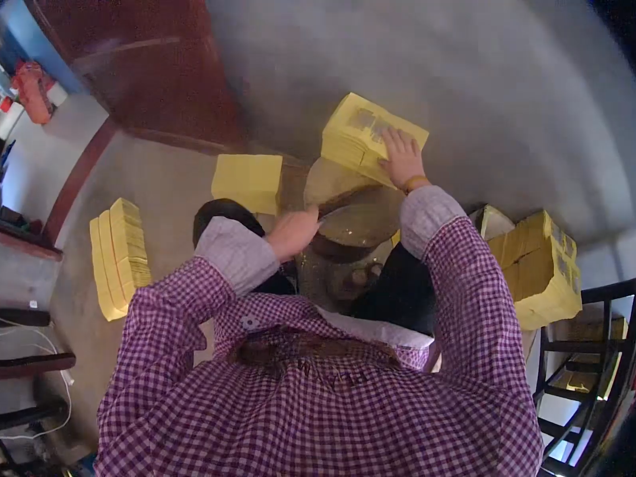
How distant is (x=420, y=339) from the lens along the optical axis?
0.403 meters

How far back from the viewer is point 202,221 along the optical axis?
422 mm

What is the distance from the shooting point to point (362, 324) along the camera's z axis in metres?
0.429

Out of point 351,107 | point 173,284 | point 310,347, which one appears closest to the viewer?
point 173,284

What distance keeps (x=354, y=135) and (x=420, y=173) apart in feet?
0.531

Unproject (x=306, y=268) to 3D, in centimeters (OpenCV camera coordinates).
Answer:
(-3.9, 10.3, 83.7)

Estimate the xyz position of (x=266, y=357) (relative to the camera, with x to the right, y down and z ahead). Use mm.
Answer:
(-77, 188, 350)

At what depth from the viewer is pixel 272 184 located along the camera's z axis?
0.745 metres

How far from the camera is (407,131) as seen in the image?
0.504m

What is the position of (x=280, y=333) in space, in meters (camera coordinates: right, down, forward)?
(-0.062, 0.164, 0.400)

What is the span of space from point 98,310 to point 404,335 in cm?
106.1

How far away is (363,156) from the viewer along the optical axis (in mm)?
535

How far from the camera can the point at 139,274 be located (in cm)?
70.3

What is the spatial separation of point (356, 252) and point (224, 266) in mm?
574

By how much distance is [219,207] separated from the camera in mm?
433

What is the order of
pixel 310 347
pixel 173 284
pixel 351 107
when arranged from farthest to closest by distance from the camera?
pixel 351 107 → pixel 310 347 → pixel 173 284

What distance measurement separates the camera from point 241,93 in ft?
2.253

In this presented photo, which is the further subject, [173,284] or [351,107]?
[351,107]

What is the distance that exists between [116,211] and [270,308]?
2.581 ft

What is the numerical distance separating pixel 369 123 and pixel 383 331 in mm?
433

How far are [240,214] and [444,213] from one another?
36.3 centimetres
